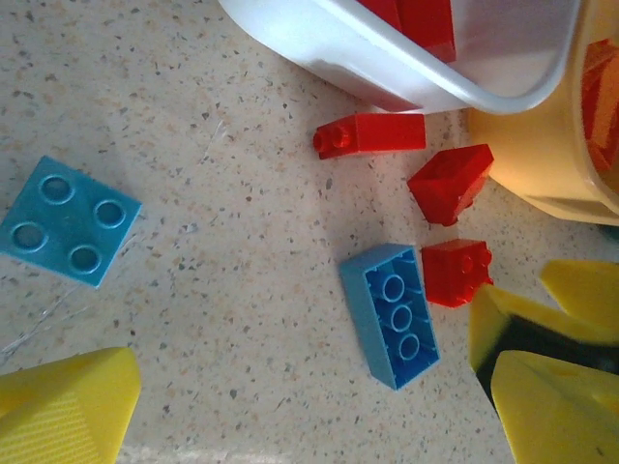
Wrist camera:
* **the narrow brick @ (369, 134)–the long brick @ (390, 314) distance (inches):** 3.3
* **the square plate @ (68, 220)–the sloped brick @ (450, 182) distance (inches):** 6.3
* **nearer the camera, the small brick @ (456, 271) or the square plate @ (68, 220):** square plate
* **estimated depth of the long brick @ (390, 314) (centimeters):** 17.7
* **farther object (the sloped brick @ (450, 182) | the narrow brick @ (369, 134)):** sloped brick
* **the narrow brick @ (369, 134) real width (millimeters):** 16
